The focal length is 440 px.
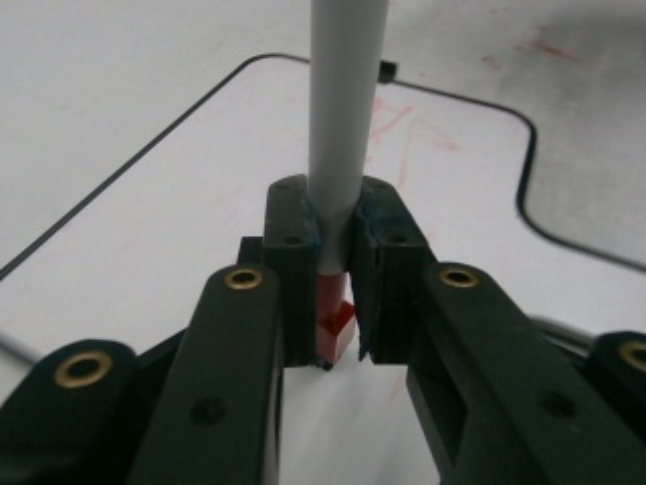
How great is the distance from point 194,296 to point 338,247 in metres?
0.07

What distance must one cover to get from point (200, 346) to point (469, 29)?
309 mm

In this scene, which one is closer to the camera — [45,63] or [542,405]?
[542,405]

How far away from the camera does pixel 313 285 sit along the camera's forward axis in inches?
3.19

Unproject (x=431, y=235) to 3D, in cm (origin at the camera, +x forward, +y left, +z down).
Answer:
(17.1, -4.1, -0.3)

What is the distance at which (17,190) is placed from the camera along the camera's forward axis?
18.3 cm

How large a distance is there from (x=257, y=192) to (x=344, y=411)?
0.10 metres

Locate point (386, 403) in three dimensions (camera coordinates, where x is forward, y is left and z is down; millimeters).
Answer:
(128, -18, 47)

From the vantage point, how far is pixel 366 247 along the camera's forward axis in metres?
0.09

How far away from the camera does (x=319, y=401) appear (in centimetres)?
12.7

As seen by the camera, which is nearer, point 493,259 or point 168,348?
point 168,348

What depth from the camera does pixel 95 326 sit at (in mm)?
140

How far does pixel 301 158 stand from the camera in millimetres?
199

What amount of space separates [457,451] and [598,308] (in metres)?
0.11

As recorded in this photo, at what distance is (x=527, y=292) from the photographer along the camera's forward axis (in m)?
0.15

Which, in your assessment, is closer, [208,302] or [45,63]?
[208,302]

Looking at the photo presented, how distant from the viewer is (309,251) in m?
0.08
